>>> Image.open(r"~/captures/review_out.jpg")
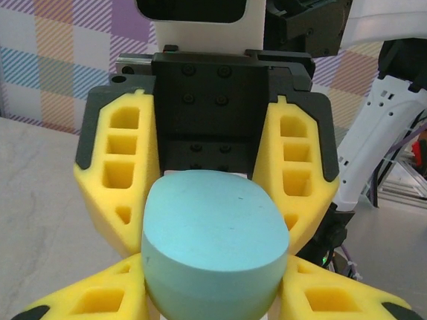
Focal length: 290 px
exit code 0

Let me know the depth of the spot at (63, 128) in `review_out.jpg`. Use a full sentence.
The spot at (63, 128) in `review_out.jpg` is at a depth of 79.6 centimetres.
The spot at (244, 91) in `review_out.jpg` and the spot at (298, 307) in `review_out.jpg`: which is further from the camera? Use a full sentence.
As for the spot at (244, 91) in `review_out.jpg` and the spot at (298, 307) in `review_out.jpg`, the farther away is the spot at (244, 91) in `review_out.jpg`.
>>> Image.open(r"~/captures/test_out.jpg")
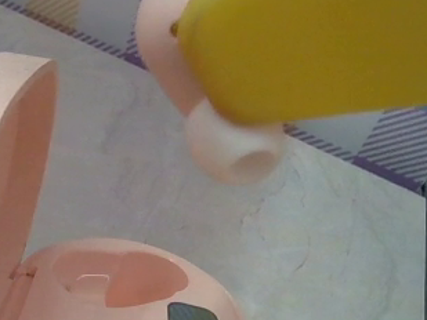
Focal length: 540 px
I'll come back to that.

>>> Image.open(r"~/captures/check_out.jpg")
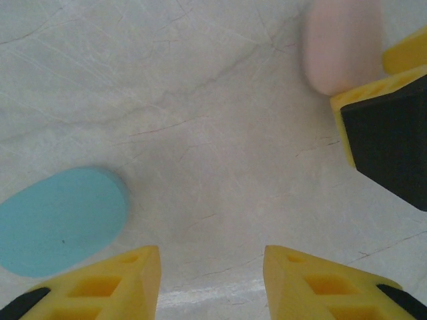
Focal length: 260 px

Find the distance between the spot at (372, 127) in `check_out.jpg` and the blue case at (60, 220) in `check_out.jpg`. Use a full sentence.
Measured in 3D, the distance from the spot at (372, 127) in `check_out.jpg` to the blue case at (60, 220) in `check_out.jpg` is 13.9 centimetres.
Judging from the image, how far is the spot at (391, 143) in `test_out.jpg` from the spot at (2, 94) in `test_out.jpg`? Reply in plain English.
Straight-line distance, the spot at (391, 143) in `test_out.jpg` to the spot at (2, 94) in `test_out.jpg`: 72.9 centimetres.
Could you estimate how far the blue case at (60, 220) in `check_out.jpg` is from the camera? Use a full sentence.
The blue case at (60, 220) in `check_out.jpg` sits 11.4 centimetres from the camera.
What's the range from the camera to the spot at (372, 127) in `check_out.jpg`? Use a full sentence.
The estimated depth of the spot at (372, 127) in `check_out.jpg` from the camera is 10.7 centimetres.
